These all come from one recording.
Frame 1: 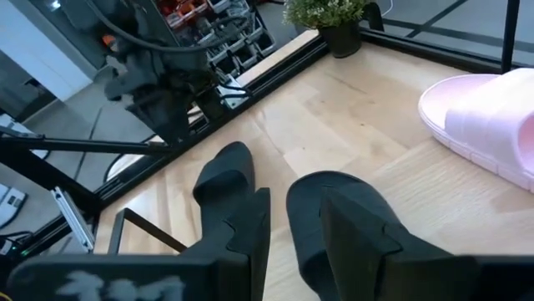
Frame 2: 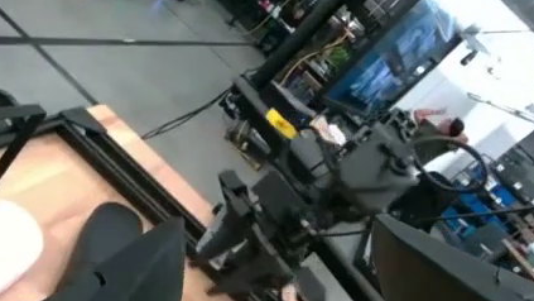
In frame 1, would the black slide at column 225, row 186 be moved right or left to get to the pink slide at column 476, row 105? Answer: right
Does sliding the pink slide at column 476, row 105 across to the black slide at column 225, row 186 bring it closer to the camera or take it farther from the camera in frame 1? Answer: farther
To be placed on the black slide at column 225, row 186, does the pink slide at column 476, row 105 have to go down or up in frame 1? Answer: down
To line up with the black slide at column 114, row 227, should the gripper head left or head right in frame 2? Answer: left
